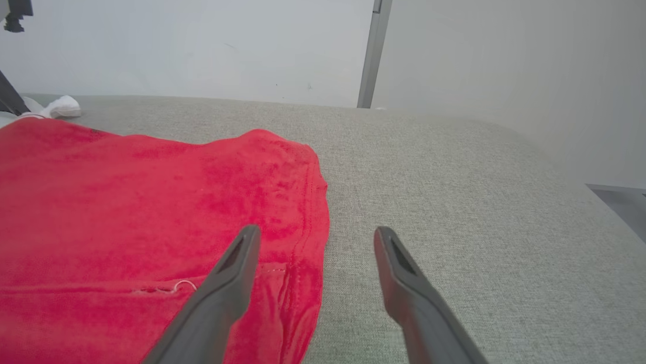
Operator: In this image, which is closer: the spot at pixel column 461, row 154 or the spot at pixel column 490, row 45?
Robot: The spot at pixel column 461, row 154
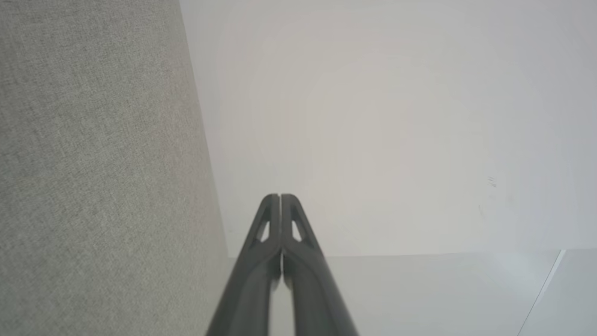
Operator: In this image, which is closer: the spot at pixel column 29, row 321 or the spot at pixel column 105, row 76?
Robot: The spot at pixel column 29, row 321
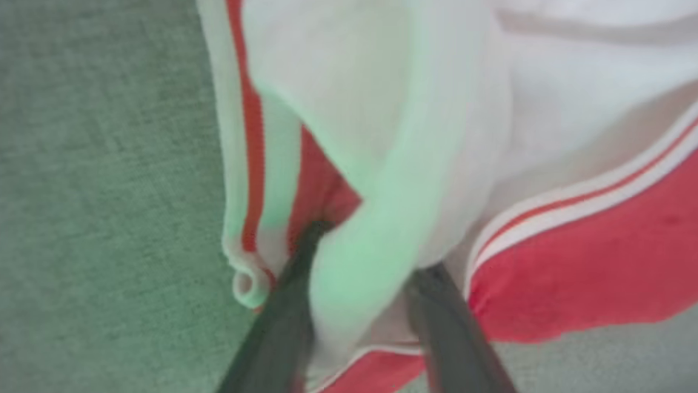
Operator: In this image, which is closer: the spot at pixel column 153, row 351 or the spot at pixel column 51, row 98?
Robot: The spot at pixel column 51, row 98
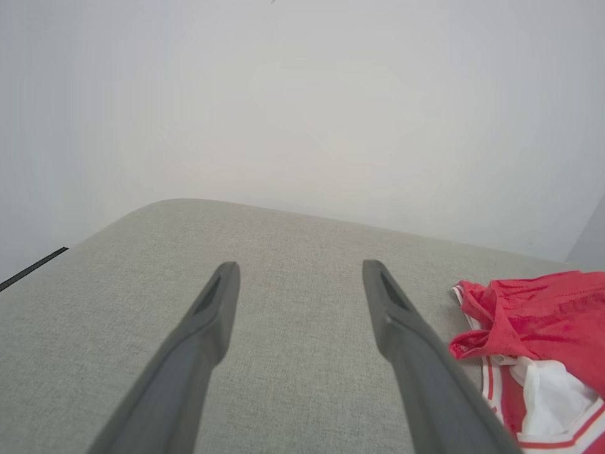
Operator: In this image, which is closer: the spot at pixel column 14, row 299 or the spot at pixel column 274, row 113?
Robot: The spot at pixel column 14, row 299
